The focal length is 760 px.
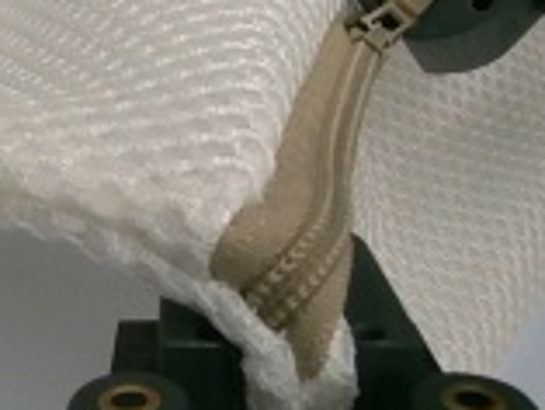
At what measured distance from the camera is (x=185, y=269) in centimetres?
7.7

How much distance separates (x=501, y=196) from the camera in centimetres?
17.4

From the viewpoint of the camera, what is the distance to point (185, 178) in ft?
0.261

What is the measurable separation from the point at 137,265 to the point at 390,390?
28mm

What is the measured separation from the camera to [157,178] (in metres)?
0.079

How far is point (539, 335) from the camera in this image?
0.541ft

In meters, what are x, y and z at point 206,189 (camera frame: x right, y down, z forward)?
(-0.007, -0.002, 0.078)

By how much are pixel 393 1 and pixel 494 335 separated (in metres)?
0.067

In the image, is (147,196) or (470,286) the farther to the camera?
(470,286)

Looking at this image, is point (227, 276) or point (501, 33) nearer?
point (227, 276)

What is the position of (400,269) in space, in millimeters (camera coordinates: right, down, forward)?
(24, 13, 150)

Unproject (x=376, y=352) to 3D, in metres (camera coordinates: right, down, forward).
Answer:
(0.010, 0.014, 0.073)

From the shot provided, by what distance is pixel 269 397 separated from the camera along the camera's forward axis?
0.248 ft

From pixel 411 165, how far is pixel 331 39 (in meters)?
0.061

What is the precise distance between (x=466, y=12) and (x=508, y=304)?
2.53 inches

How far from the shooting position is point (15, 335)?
0.125 m

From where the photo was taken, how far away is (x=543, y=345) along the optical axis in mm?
163

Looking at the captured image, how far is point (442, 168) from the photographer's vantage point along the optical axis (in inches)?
6.74

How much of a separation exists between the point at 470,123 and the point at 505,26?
0.055 metres
